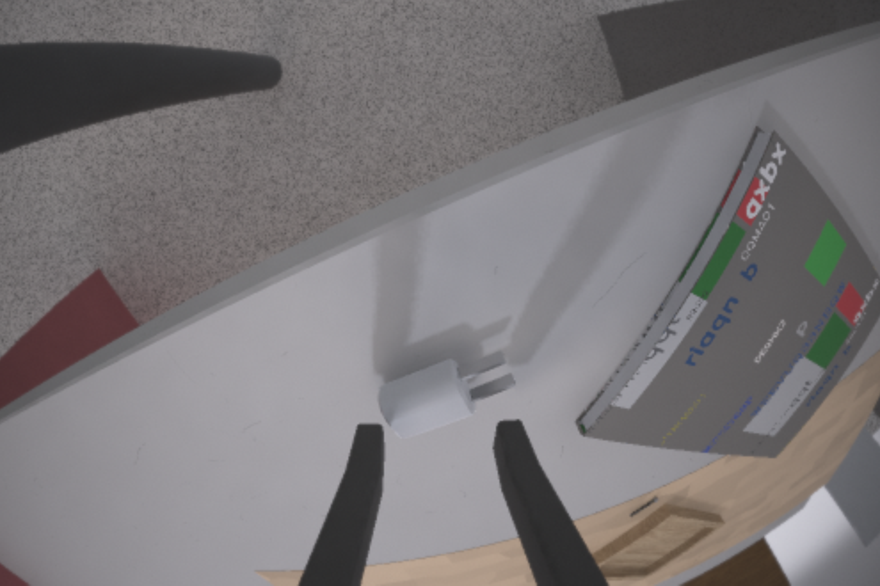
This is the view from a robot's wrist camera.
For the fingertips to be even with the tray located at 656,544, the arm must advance 0.034 m.
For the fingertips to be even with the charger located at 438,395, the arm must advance 0.006 m.
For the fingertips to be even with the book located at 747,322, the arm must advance 0.017 m.
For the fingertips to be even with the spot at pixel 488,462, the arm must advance 0.026 m.
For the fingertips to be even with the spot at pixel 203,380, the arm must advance 0.020 m.
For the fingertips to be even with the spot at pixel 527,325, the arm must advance 0.024 m.
